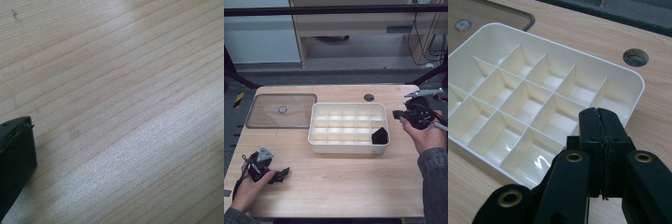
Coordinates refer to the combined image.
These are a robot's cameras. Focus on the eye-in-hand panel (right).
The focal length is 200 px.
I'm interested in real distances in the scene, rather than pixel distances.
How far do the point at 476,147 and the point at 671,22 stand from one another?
5.035 ft

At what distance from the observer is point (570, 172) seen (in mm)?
64

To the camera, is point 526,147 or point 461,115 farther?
point 461,115

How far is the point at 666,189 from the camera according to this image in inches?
2.11

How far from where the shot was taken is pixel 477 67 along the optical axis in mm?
383

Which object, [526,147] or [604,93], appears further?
[604,93]

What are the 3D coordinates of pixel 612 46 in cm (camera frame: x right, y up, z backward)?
(10.8, 13.5, -40.7)

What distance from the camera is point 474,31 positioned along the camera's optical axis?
0.487 metres

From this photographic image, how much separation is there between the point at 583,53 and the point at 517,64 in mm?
141

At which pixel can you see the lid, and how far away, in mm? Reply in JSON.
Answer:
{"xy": [463, 23], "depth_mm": 504}

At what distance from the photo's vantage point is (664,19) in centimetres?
136.9

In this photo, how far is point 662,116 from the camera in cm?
31.2

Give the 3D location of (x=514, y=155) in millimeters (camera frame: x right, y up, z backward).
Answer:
(-60, -58, -279)

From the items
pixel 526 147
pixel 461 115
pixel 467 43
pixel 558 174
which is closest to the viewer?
pixel 558 174

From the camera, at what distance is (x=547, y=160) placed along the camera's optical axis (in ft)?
0.980

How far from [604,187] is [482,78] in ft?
1.218

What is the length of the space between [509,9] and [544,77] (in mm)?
258

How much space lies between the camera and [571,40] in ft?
1.415
